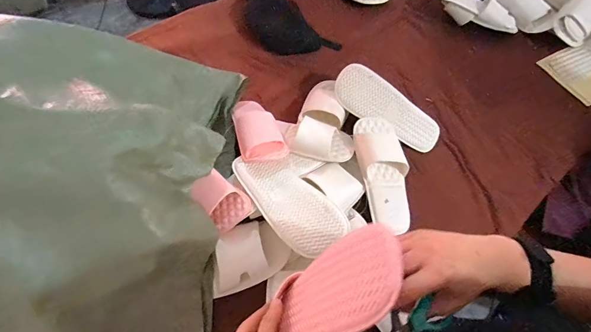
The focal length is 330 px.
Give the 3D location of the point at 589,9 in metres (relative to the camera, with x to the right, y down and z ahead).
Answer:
(0.791, -0.421, 0.834)

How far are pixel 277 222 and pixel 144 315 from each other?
0.26 m

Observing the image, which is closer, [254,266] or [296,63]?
[254,266]

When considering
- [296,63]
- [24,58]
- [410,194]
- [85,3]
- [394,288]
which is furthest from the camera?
[85,3]

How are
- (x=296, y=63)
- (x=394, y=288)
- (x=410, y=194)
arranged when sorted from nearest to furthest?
(x=394, y=288)
(x=410, y=194)
(x=296, y=63)

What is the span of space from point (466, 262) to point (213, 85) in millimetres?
622

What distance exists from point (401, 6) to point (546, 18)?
1.317ft

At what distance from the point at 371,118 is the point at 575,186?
0.62 metres

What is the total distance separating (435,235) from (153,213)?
0.42 meters

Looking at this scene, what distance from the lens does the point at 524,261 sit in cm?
33.9

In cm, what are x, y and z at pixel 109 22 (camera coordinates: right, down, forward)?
(-115.0, -89.3, 207.1)

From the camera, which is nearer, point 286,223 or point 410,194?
point 286,223

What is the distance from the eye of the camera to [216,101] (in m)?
0.76

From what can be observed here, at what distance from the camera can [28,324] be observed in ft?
1.69

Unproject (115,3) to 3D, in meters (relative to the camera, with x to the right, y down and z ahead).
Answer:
(-1.103, -1.001, 2.042)

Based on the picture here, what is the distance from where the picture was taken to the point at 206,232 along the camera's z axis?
59.9 centimetres

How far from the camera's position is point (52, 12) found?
2115mm

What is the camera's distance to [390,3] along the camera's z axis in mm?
986

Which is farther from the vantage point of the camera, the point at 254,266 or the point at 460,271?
the point at 254,266

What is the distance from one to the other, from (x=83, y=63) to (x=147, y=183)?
0.27m

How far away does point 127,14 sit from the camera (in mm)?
2084

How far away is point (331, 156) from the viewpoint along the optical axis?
0.69m

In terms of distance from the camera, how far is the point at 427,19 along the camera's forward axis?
96.4 cm
